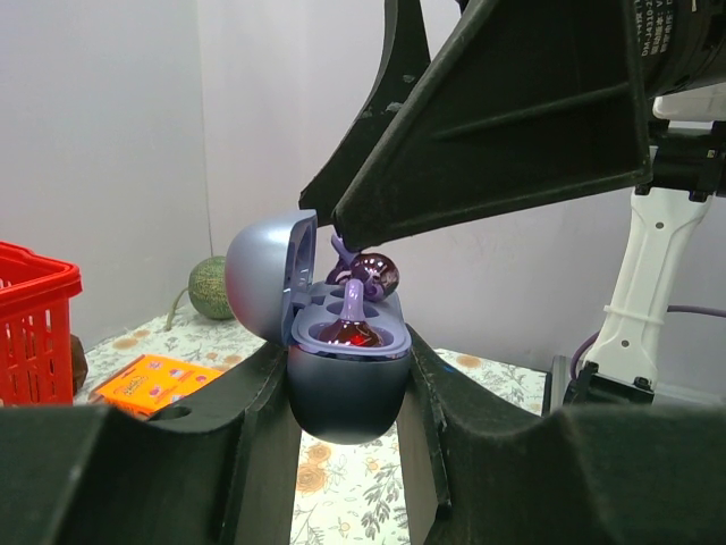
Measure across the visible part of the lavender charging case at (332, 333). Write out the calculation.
Physical size ≈ 5.2 cm
Opposite edges: (265, 220), (388, 428)
Size in the image = √((388 − 265)² + (428 − 220)²) = 242 px
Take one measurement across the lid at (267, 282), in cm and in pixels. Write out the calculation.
Physical size ≈ 2.6 cm
Opposite edges: (262, 338), (274, 217)
Size in the image = √((274 − 262)² + (338 − 217)²) = 122 px
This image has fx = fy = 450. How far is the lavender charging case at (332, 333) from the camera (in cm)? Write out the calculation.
Depth = focal length × physical size / size in the image = 450 × 5.2 / 242 = 9.7 cm
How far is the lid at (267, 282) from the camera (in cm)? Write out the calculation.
Depth = focal length × physical size / size in the image = 450 × 2.6 / 122 = 9.6 cm
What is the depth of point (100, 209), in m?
0.749
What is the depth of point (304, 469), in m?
0.515
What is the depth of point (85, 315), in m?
0.760
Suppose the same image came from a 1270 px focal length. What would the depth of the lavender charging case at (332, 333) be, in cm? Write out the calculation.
Depth = focal length × physical size / size in the image = 1270 × 5.2 / 242 = 27.3 cm
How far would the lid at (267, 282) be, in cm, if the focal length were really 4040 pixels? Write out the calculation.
Depth = focal length × physical size / size in the image = 4040 × 2.6 / 122 = 86.1 cm
